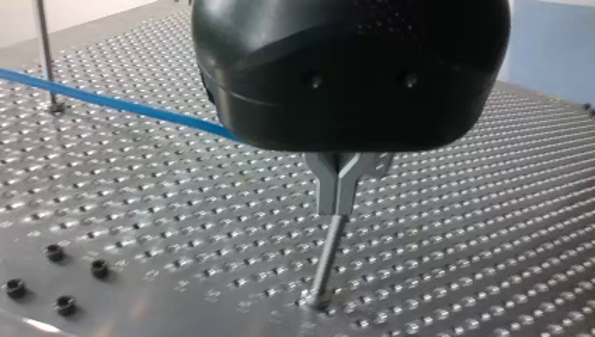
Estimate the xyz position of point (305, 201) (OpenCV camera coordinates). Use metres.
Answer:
(0.003, 0.020, 0.358)

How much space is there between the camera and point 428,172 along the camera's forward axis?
0.446 metres

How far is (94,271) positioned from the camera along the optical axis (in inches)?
9.87

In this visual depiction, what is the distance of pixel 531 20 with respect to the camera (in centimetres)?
100.9

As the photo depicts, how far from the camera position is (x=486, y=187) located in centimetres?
44.4

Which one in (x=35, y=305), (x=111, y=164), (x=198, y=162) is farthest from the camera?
(x=198, y=162)

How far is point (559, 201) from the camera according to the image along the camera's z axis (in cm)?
45.1

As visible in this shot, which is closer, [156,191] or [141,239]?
[141,239]

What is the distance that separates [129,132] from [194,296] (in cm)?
20.2

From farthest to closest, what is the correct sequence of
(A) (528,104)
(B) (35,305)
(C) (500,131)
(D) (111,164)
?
(A) (528,104)
(C) (500,131)
(D) (111,164)
(B) (35,305)

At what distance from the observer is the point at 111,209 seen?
0.992 feet

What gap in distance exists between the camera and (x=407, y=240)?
34.1 centimetres

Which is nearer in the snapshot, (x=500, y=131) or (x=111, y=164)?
(x=111, y=164)

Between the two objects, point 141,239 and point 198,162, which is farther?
point 198,162

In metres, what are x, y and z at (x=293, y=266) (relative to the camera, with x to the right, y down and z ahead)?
(-0.005, 0.060, 0.293)

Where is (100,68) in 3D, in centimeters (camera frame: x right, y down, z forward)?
(-23.1, -12.7, 49.4)

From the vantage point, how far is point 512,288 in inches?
12.54

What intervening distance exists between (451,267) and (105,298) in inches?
9.49

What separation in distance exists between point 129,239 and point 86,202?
0.050m

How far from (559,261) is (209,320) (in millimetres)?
293

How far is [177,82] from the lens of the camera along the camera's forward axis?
50.5 cm

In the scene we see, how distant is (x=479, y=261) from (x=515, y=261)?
1.38 inches

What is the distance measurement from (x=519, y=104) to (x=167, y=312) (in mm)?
662
